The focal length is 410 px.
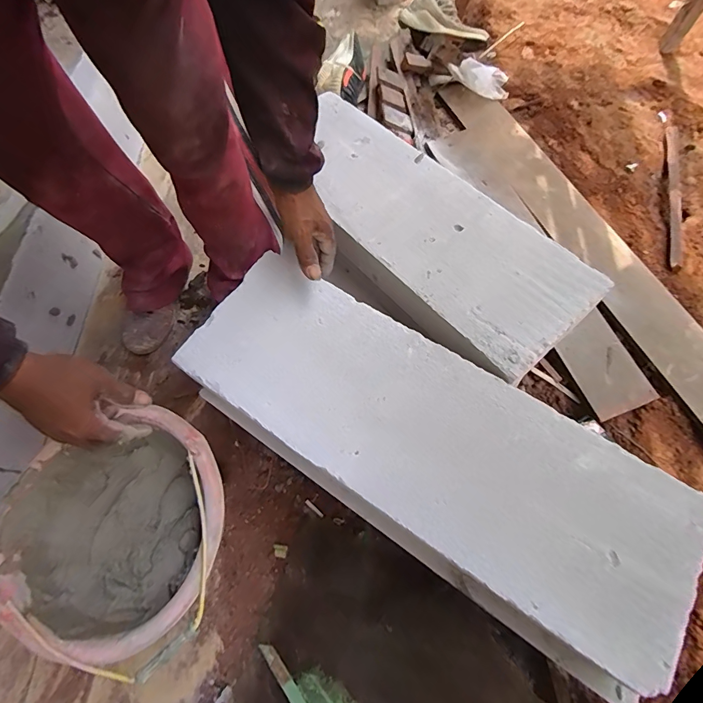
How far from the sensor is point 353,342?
517 millimetres

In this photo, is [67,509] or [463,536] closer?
[463,536]

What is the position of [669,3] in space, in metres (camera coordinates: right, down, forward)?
(1.089, -1.197, 1.347)

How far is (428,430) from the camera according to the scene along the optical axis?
48.3 cm

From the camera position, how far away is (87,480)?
2.036ft

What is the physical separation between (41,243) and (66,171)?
33.0 centimetres

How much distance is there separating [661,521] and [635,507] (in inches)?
1.02

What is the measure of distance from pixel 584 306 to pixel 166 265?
0.696m

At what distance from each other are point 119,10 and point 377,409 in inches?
18.49

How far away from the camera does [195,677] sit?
2.074 ft

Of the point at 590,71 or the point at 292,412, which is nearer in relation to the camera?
the point at 292,412

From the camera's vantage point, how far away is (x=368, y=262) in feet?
1.991

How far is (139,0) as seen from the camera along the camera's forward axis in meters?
0.328

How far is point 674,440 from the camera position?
30.19 inches

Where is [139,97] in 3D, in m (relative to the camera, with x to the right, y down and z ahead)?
(-0.225, -0.269, 0.402)

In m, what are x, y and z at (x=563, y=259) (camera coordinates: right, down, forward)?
(0.286, -0.126, 0.554)

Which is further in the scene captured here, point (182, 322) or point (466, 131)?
point (466, 131)

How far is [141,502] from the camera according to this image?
623 mm

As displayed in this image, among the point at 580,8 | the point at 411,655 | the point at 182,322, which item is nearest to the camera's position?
the point at 411,655

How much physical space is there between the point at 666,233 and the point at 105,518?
4.089ft

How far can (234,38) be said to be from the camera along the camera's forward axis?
0.319 m

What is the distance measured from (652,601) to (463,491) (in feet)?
0.638

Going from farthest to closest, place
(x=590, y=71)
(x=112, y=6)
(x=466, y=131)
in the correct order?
(x=590, y=71), (x=466, y=131), (x=112, y=6)
